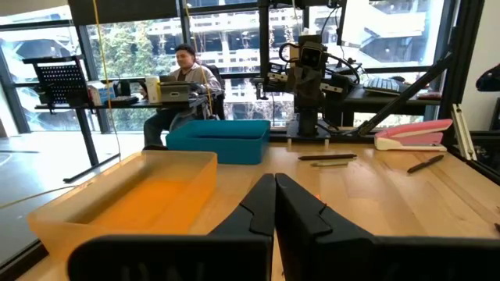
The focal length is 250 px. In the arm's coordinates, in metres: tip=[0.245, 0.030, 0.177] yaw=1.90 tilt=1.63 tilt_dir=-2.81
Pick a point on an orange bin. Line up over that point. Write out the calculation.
Orange bin: pixel (144, 198)
Going straight down, the gripper lands: below the picture
Offset right in the picture ~ -0.222 m
Offset up in the picture ~ 0.336 m
Picture right, in the arm's axes = (cos(yaw), sin(yaw)) = (cos(1.90), sin(1.90)) = (-0.323, 0.946)
Picture up, in the arm's axes = (-sin(yaw), cos(yaw)) = (-0.946, -0.323)
Move = offset right * picture right + offset up * picture up = -0.222 * (-0.323, 0.946) + 0.336 * (-0.946, -0.323) = (-0.246, -0.319) m
Target = tip + move = (0.245, 0.030) + (-0.246, -0.319) = (-0.001, -0.289) m
Distance to move = sqrt((-0.246)**2 + (-0.319)**2) = 0.403 m
Already lined up (within 0.02 m)? 0.403 >= 0.02, so no
